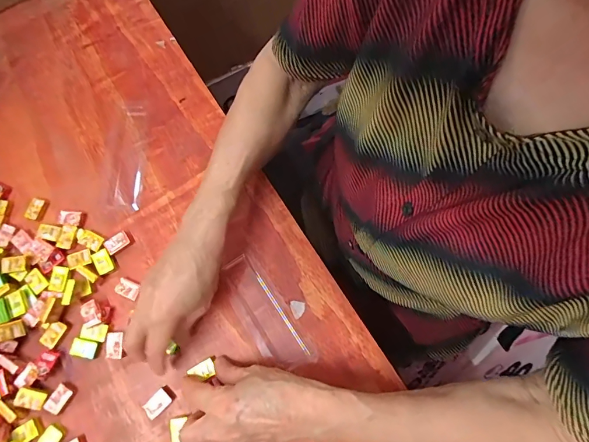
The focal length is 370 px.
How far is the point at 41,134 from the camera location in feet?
1.46

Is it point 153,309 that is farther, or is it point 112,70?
point 112,70

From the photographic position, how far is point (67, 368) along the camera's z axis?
0.37 m

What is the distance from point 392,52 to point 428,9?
0.04 meters

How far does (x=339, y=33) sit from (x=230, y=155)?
143 millimetres

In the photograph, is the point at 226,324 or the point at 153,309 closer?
the point at 153,309

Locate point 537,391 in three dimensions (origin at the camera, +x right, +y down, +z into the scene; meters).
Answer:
(0.193, 0.135, 0.289)

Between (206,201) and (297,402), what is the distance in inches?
7.36

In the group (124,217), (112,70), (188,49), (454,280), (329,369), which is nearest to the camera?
(454,280)

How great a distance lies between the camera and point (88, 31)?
1.574 feet

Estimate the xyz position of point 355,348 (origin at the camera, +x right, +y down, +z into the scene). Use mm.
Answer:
(61, 128, 367)

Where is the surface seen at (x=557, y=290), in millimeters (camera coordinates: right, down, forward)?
(167, 44, 232)

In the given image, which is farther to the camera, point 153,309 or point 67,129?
point 67,129

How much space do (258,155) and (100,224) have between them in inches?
7.89

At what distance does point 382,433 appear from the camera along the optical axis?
284 mm

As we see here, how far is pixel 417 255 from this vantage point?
325 mm

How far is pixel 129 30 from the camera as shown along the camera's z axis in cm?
48.1

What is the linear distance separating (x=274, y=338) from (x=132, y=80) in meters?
0.36

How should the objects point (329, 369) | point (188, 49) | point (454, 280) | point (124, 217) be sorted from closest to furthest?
point (454, 280) < point (329, 369) < point (124, 217) < point (188, 49)

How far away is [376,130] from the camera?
0.30 meters

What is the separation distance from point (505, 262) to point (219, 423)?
25.4 cm

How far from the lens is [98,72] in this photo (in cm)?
46.2

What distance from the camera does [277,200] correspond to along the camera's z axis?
0.41 meters
